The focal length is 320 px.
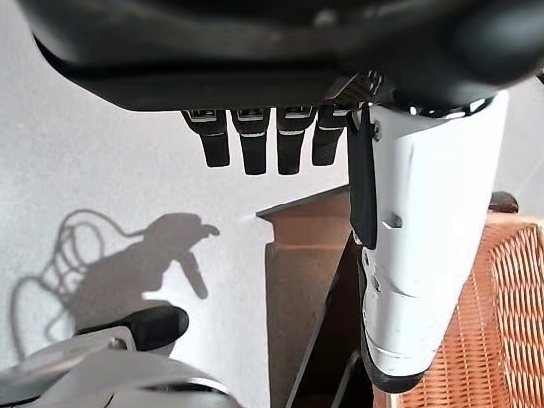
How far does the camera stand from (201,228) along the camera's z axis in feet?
2.02

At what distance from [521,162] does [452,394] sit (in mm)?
1097

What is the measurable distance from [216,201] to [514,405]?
0.52m

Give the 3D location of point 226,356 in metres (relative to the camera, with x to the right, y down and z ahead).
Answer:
(-0.079, 0.262, 0.564)

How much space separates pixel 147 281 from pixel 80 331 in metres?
0.12

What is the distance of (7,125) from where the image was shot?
54.1 cm

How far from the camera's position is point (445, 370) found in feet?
1.10

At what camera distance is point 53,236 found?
1.712 ft

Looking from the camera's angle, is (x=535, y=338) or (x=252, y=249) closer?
(x=535, y=338)

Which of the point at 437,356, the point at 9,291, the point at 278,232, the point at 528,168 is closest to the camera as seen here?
the point at 437,356

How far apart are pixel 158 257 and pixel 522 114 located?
1367 millimetres

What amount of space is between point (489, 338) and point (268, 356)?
1.159 feet

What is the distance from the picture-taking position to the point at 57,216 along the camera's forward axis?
53.1 centimetres

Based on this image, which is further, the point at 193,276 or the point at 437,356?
the point at 193,276

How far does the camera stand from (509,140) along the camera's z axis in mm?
1136

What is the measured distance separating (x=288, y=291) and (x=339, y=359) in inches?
9.01

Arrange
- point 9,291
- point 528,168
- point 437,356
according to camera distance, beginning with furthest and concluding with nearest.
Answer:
point 528,168, point 9,291, point 437,356

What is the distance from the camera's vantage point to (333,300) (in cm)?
39.3

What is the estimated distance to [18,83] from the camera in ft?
1.85

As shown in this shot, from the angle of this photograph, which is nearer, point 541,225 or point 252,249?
point 541,225

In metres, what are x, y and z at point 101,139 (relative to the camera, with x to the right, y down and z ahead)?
(-0.315, -0.120, 0.590)

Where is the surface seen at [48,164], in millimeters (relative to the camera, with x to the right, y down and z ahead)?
(-382, -68, 546)

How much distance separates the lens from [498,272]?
400mm
